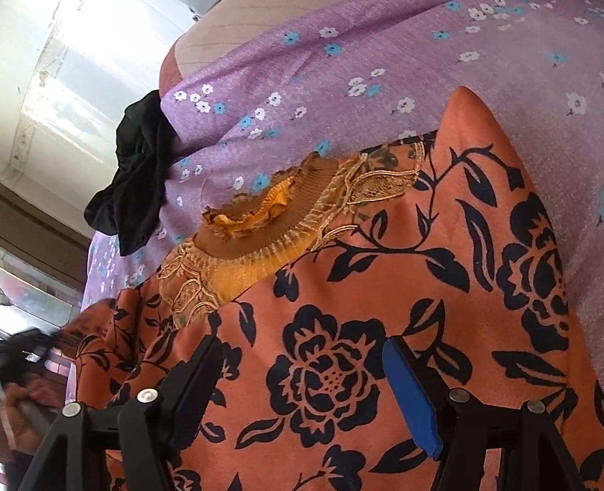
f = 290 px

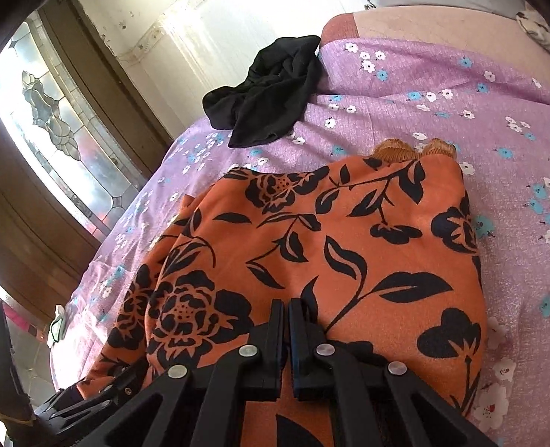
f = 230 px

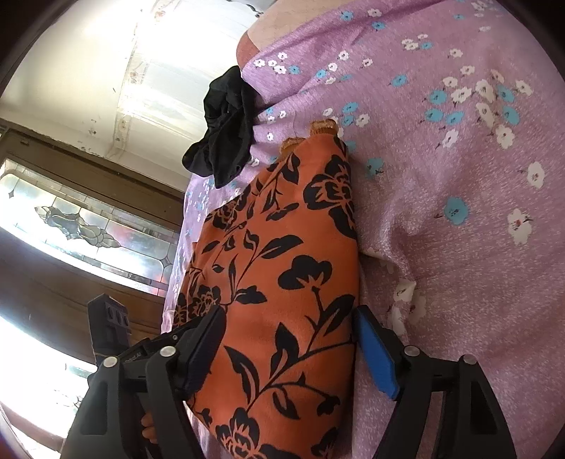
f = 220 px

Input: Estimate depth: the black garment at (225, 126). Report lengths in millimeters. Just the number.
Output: 439
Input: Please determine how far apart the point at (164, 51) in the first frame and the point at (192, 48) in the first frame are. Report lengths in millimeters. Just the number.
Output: 1173
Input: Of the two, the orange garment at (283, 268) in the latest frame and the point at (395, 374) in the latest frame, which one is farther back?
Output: orange garment at (283, 268) in the latest frame
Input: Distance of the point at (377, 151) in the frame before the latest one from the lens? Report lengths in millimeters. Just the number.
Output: 161
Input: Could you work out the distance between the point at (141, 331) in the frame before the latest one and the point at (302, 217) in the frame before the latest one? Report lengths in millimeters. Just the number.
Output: 149
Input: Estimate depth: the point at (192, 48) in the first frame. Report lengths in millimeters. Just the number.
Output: 389
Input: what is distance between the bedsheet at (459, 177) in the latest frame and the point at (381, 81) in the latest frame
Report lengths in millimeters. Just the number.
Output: 181
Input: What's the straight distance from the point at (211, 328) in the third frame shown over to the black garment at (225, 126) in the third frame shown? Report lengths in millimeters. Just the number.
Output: 485
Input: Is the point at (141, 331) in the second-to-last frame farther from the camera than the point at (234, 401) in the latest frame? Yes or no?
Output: Yes.
